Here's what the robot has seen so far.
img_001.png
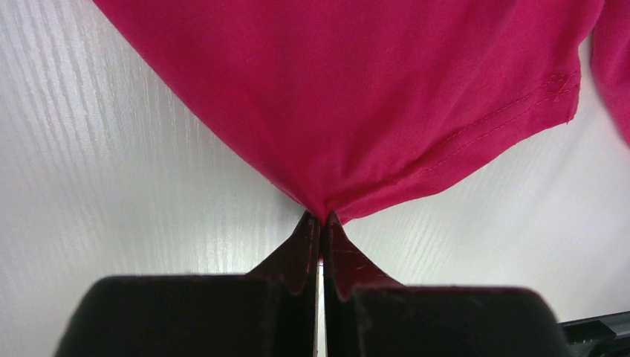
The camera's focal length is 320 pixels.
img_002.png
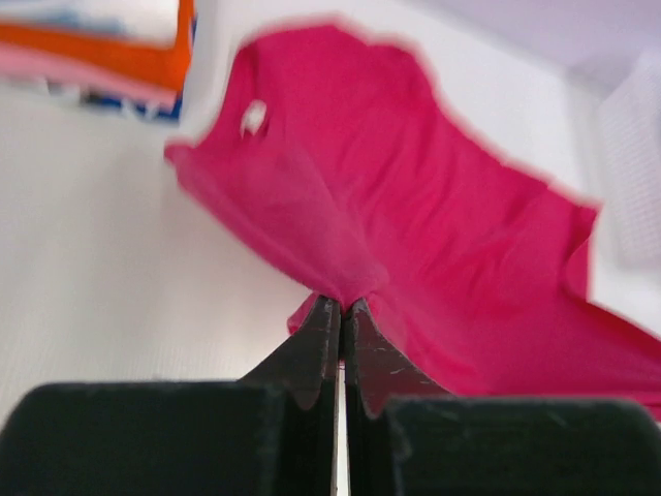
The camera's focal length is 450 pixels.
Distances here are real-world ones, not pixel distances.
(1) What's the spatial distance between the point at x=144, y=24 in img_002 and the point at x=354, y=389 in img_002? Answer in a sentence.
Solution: Going straight from the point at x=144, y=24 in img_002 to the point at x=354, y=389 in img_002 covers 39.2 cm.
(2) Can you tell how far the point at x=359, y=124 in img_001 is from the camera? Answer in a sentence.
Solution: The picture puts the point at x=359, y=124 in img_001 at a depth of 13.1 cm.
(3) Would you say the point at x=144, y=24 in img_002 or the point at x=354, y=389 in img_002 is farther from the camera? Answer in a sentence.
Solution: Of the pair the point at x=144, y=24 in img_002 and the point at x=354, y=389 in img_002, the one farther out is the point at x=144, y=24 in img_002.
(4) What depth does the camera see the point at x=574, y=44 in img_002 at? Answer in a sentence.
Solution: The point at x=574, y=44 in img_002 sits 65.8 cm from the camera.
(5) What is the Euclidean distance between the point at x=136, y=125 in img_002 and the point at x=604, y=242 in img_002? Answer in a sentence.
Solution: A string stretched from the point at x=136, y=125 in img_002 to the point at x=604, y=242 in img_002 would measure 68.9 cm.
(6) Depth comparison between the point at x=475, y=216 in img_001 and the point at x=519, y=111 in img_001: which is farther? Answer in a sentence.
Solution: Measured from the camera, the farther of the point at x=475, y=216 in img_001 and the point at x=519, y=111 in img_001 is the point at x=475, y=216 in img_001.
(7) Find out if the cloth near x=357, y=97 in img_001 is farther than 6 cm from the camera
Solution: Yes.
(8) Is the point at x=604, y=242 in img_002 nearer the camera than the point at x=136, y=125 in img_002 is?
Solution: No.
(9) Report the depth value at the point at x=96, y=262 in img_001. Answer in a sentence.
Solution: From the look of it, the point at x=96, y=262 in img_001 is 13.5 cm from the camera.
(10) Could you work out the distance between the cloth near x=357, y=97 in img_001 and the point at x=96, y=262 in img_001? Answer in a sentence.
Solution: Measured point to point, the cloth near x=357, y=97 in img_001 and the point at x=96, y=262 in img_001 are 12.9 cm apart.
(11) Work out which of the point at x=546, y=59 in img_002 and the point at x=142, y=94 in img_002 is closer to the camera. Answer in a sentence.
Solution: Of the two, the point at x=546, y=59 in img_002 and the point at x=142, y=94 in img_002, the one nearest the camera is the point at x=142, y=94 in img_002.
